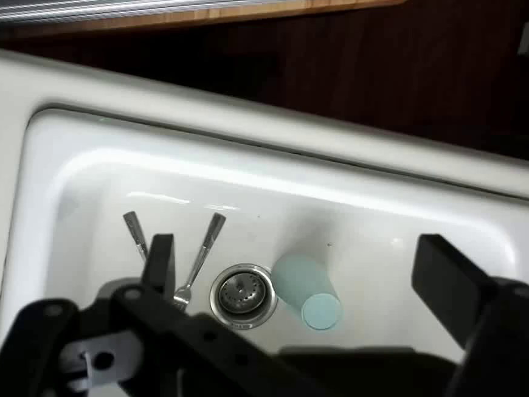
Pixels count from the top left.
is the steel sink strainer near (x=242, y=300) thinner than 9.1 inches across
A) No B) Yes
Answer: B
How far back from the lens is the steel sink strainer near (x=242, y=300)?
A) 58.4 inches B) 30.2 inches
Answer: B
